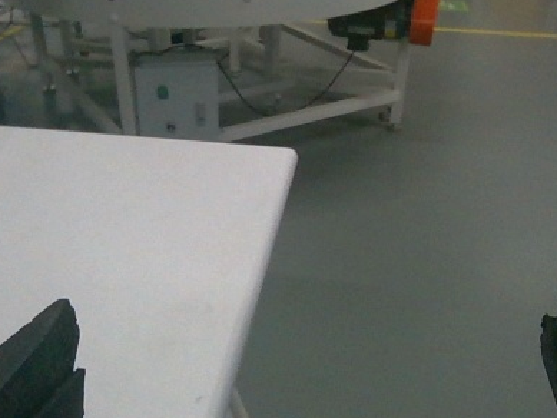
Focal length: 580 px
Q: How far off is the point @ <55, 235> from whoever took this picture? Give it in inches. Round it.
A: 22 inches
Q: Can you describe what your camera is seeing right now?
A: I see the corner of a white tabletop above a grey-green floor, with a metal-framed structure holding a grey box and an orange-ended motor behind it, and dark gripper fingers at the lower edges.
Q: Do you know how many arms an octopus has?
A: An octopus has eight arms.
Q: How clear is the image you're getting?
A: It's a bit soft and grainy, with fairly dull lighting.
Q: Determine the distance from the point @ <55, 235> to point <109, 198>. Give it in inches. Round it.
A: 3 inches
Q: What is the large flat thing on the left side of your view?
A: A white tabletop
